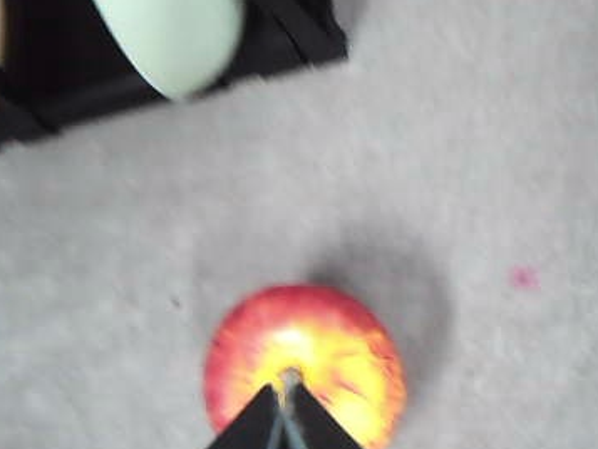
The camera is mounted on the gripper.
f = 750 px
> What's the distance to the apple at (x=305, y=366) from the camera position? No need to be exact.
Roughly 26 cm
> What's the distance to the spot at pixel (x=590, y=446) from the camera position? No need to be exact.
Roughly 28 cm
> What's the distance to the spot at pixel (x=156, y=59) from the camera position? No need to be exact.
Roughly 25 cm
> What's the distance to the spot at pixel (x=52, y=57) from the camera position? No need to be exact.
Roughly 42 cm
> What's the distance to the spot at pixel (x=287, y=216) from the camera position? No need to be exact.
Roughly 35 cm
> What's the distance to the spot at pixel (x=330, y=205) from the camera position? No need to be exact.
Roughly 34 cm
